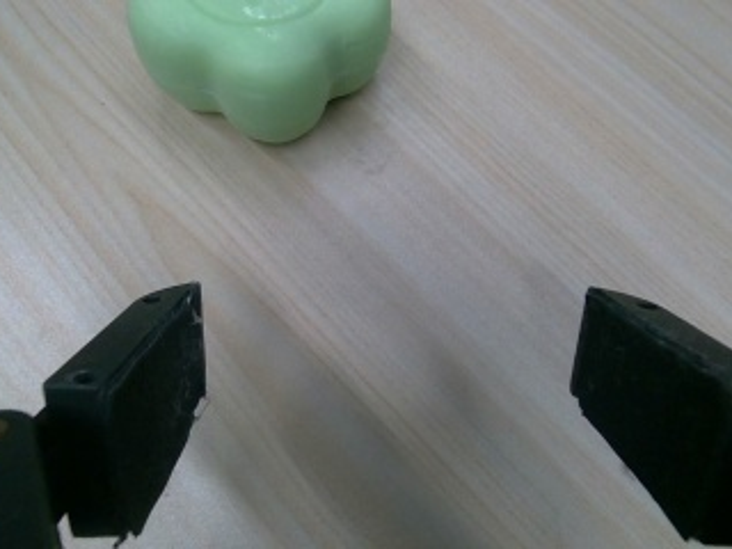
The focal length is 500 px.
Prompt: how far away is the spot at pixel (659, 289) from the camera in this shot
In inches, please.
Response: Approximately 5.7 inches.

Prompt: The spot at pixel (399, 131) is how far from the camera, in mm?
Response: Depth: 148 millimetres.

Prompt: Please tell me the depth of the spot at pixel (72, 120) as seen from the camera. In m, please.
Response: Depth: 0.138 metres.

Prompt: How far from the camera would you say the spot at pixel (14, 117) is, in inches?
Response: Roughly 5.4 inches.

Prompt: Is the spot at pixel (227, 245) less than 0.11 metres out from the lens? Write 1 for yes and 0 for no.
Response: 0

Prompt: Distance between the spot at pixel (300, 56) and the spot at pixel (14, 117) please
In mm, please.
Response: roughly 88 millimetres

